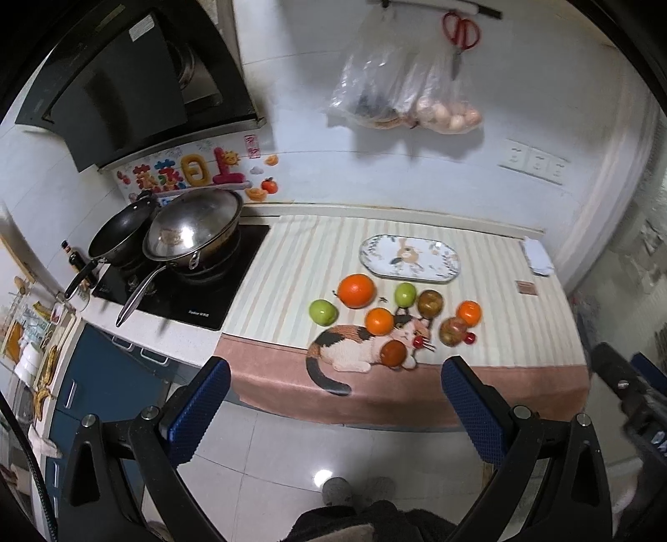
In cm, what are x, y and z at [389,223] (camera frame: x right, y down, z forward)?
(17.3, -18.8, 78.4)

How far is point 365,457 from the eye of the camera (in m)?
0.965

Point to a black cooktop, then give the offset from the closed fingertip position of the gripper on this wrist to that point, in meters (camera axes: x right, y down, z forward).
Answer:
[195, 292], offset (-0.392, -0.009, 0.510)

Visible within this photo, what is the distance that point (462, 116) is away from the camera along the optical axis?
0.440 m

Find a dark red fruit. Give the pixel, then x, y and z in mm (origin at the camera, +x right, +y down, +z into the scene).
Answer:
[393,353], at (112, 136, 470)

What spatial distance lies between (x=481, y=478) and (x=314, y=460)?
2.727ft

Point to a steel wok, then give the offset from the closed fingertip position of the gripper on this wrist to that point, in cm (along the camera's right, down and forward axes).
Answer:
(191,229), offset (-35.5, -16.6, 42.0)

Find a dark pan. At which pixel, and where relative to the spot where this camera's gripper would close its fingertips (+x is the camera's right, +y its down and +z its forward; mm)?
(121, 236), offset (-853, -220, 607)

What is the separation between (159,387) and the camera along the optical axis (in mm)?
1071

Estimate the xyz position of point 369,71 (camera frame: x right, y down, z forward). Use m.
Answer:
(0.067, -0.419, 0.374)

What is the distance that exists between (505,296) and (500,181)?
1.122ft

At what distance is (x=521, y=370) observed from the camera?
447 millimetres

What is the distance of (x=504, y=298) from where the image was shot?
1.892 ft

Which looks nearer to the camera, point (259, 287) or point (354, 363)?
point (354, 363)

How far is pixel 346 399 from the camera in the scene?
46.8 centimetres

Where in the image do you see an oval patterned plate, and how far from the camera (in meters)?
[410,258], 0.673 meters

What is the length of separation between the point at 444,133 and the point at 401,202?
0.931 feet

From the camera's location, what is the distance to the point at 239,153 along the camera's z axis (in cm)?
68.2

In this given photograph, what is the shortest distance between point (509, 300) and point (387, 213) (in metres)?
0.454

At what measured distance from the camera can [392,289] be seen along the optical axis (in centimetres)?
61.7

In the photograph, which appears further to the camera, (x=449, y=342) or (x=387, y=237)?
(x=387, y=237)
